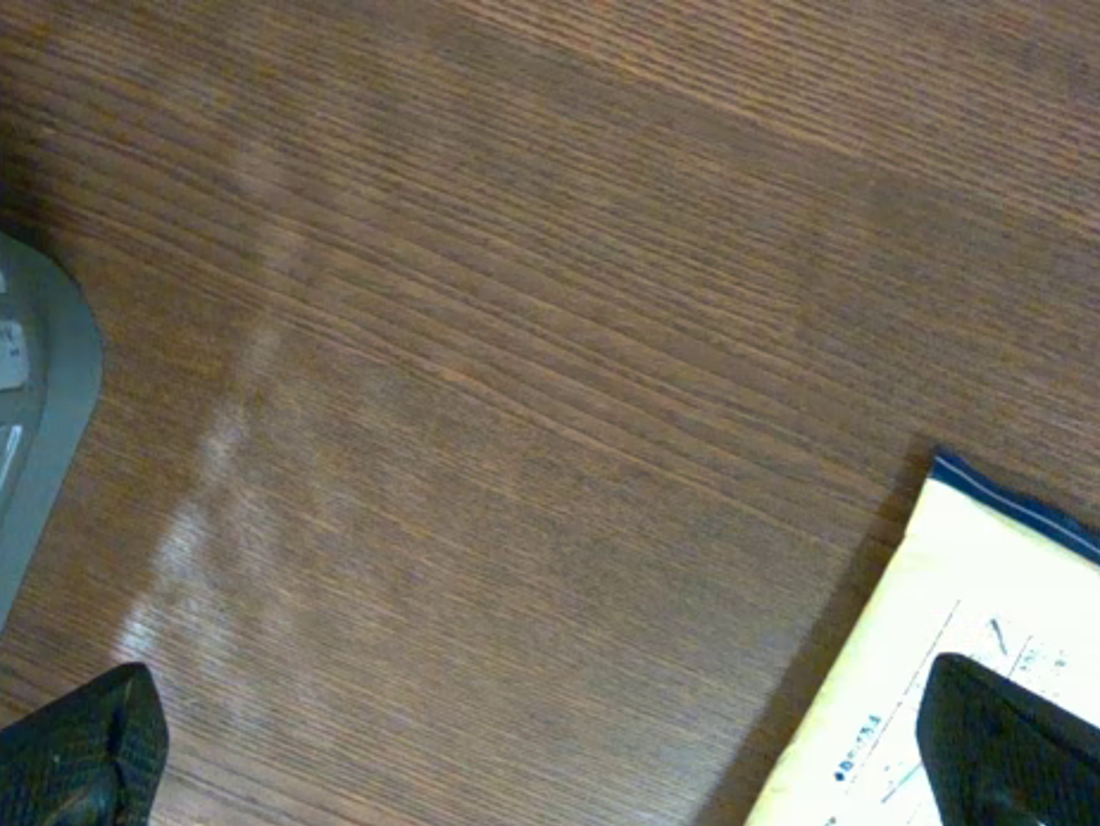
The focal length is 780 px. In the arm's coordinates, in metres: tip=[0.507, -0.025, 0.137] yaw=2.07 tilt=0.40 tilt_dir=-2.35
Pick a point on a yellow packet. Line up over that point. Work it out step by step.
Yellow packet: pixel (1070, 667)
Going straight down, the gripper lands at: (598, 505)
Offset right in the image ≈ 0.124 m
Offset up in the image ≈ -0.034 m
Image right, in the arm's axes = (cos(yaw), sin(yaw)) = (cos(2.07), sin(2.07)) = (-0.479, 0.878)
Image up, in the arm's axes = (-sin(yaw), cos(yaw)) = (-0.878, -0.479)
Move = offset right * image right + offset up * image up = 0.124 * (-0.479, 0.878) + (-0.034) * (-0.878, -0.479) = (-0.030, 0.125) m
Target = tip + move = (0.507, -0.025) + (-0.030, 0.125) = (0.477, 0.100) m
Length of the move = sqrt((-0.030)^2 + 0.125^2) = 0.129 m
Lined up already (within 0.02 m)? 0.129 >= 0.02, so no
